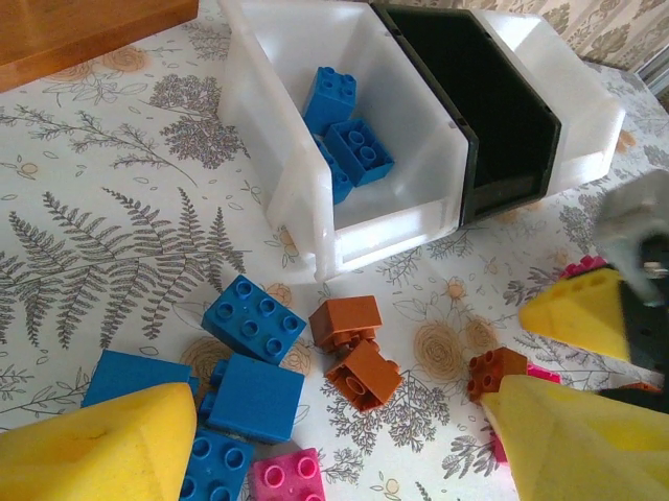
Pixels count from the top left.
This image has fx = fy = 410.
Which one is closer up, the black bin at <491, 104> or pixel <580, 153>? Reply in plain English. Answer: It's the black bin at <491, 104>.
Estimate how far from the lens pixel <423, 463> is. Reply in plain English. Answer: Looks like 0.237 m.
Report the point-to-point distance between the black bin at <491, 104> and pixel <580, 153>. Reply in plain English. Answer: It comes to 0.137 m.
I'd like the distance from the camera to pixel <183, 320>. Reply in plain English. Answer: Close to 0.226 m.
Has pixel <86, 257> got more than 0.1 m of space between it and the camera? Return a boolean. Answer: true
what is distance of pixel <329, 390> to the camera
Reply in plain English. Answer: Its depth is about 0.238 m.
